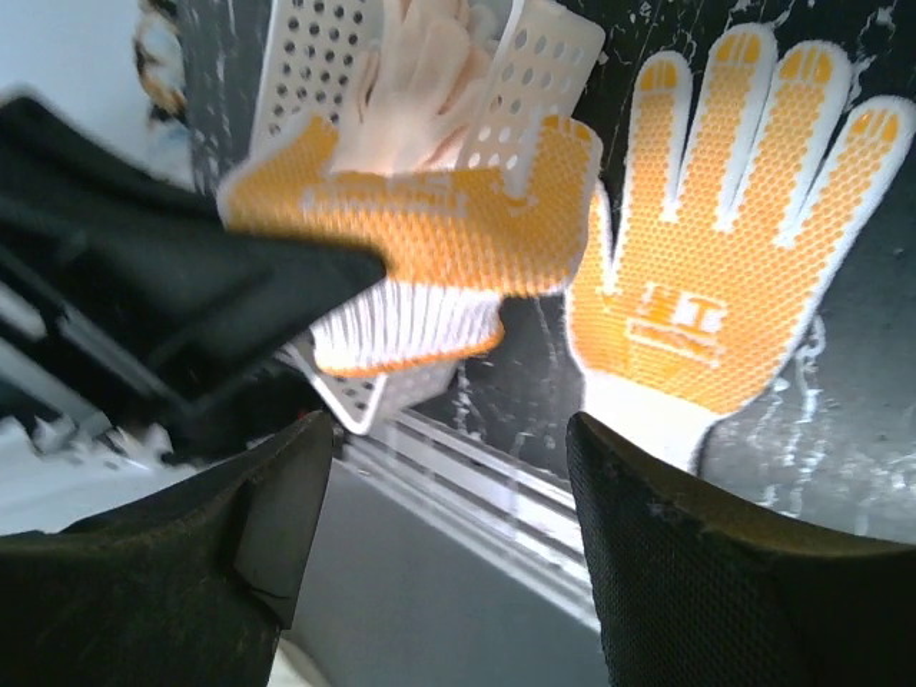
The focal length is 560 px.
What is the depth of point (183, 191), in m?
0.182
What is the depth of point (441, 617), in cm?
50.0
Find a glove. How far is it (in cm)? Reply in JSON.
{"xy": [739, 229], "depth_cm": 26.4}
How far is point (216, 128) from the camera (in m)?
0.648
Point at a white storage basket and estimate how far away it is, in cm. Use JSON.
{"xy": [548, 50], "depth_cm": 26.8}
